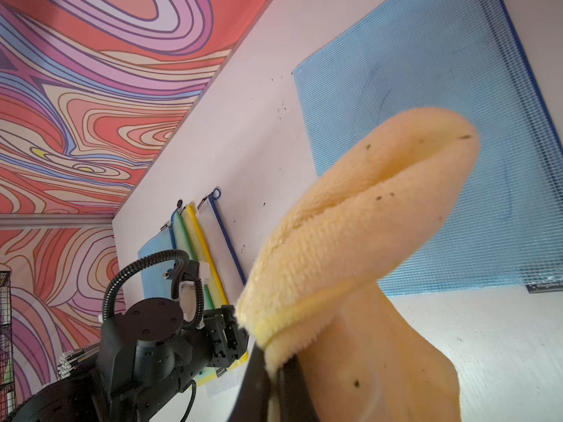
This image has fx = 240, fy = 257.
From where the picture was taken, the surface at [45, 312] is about 683 millimetres away.
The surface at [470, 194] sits 260 millimetres from the camera.
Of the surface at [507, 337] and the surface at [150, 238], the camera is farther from the surface at [150, 238].
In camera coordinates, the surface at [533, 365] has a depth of 229 millimetres.
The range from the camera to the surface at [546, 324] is 224 millimetres.
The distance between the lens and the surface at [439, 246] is 275 millimetres.
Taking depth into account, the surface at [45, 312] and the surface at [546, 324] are 1057 millimetres apart.
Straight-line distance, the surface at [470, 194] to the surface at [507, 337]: 140 millimetres.
